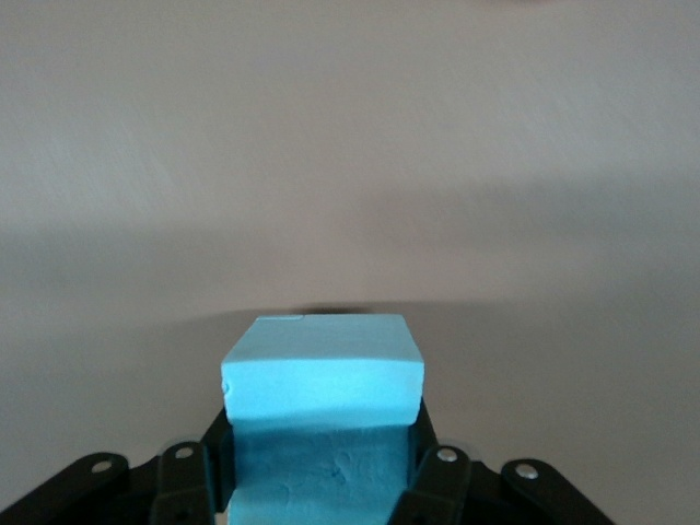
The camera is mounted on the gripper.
Does the camera see the light blue block at <324, 373> from a shorter distance than the spot at pixel <562, 67>?

yep

which one closer to camera, the spot at pixel <233, 468> or the spot at pixel <193, 152>? Tell me briefly.

The spot at pixel <233, 468>, it seems.

The spot at pixel <216, 289>: less than 30 centimeters from camera?

yep

From the camera, how far is the spot at pixel <610, 197>? Give it in cm. Tell me briefly.

20.6 centimeters, roughly.

Estimate the true distance between the spot at pixel <233, 468> and the light blue block at <324, 373>. Give it in cm. Tell me briefly.

Estimated: 4.6 centimeters.

